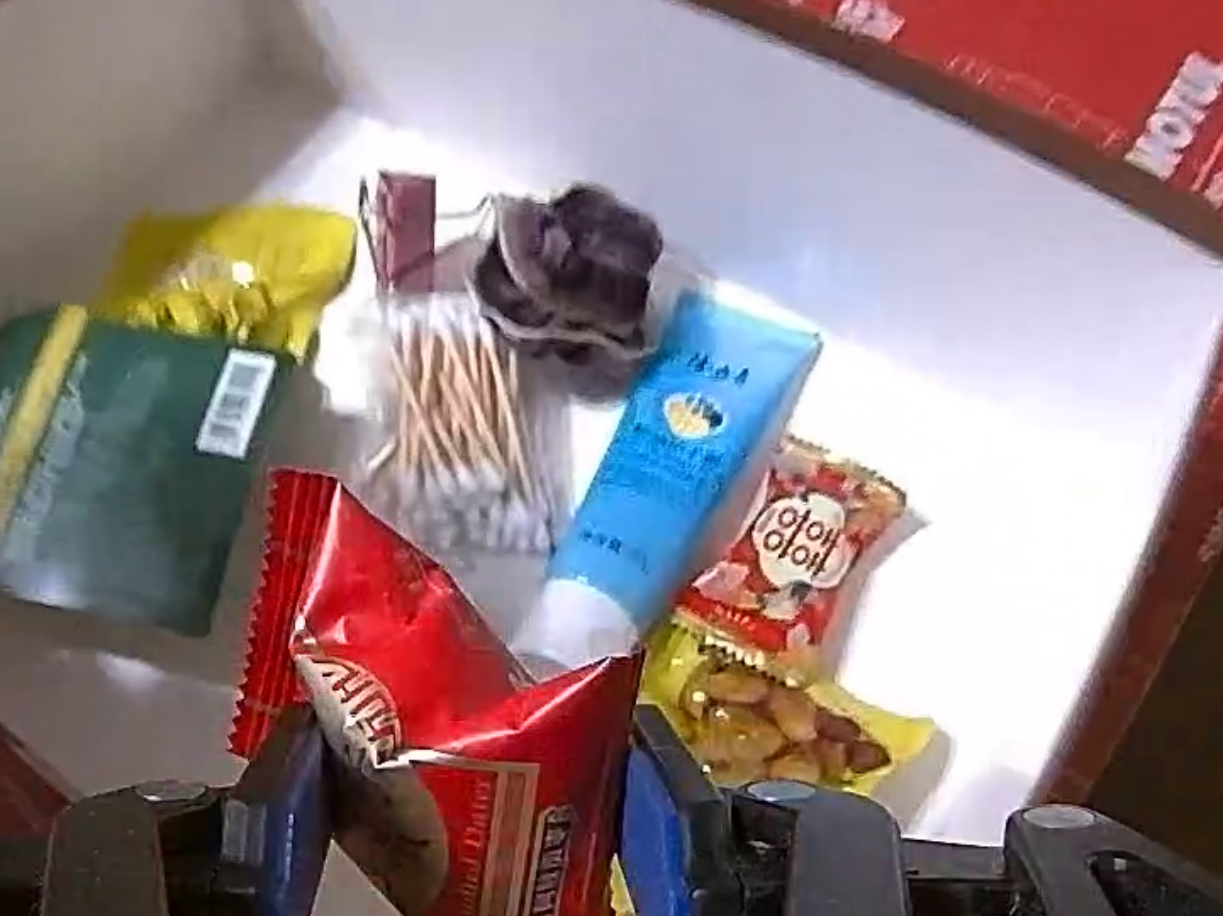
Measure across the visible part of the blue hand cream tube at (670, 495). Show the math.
Physical size ≈ 3.4 cm
Edges: (603, 459), (713, 518)
Size in the image = sqrt((713 - 603)^2 + (518 - 459)^2) = 125 px
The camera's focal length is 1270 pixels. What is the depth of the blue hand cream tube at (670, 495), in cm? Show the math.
Depth = focal length * physical size / size in the image = 1270 * 3.4 / 125 = 34.5 cm
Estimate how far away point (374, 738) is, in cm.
12.6
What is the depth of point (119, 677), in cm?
34.0
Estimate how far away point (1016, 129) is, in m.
0.280
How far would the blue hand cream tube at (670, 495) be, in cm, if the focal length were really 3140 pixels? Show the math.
Depth = focal length * physical size / size in the image = 3140 * 3.4 / 125 = 85.4 cm
